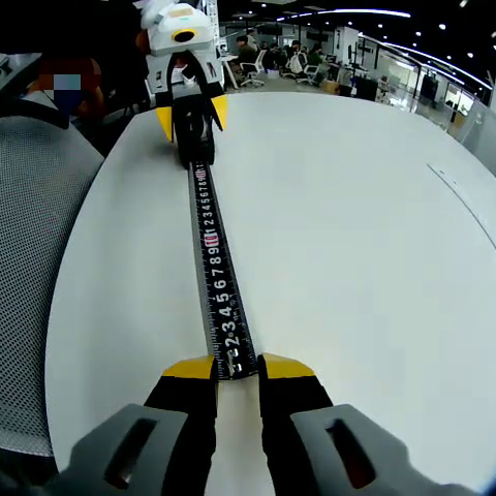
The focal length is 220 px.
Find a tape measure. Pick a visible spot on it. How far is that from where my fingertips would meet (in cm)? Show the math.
Where the fingertips would meet: at (239, 354), depth: about 12.5 cm
Tape measure: at (225, 322), depth: about 12.8 cm
Forward = object depth - fingertip depth = 12.8 - 12.5 = 0.3 cm
Right of the fingertips: about -0.8 cm
Down from the fingertips: about -2.0 cm
Total distance = sqrt(forward^2 + right^2 + down^2) = sqrt(0.3^2 + (-0.8)^2 + (-2.0)^2) = 2.2 cm
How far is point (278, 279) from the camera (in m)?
0.158
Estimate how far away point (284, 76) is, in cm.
351.0
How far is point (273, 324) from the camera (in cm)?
13.8
